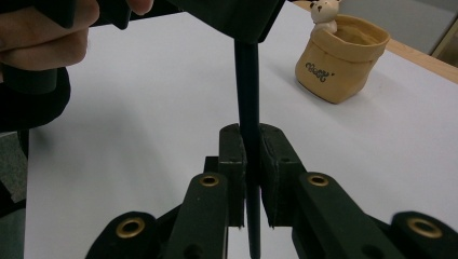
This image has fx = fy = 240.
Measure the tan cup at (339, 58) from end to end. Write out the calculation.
Actual size ≈ 10.0 cm
Edges: (321, 96), (359, 19)
Apparent size = √((359 − 321)² + (96 − 19)²) = 86 px
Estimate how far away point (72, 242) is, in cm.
17.0
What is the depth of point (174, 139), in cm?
23.9
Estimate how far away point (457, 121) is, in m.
0.267
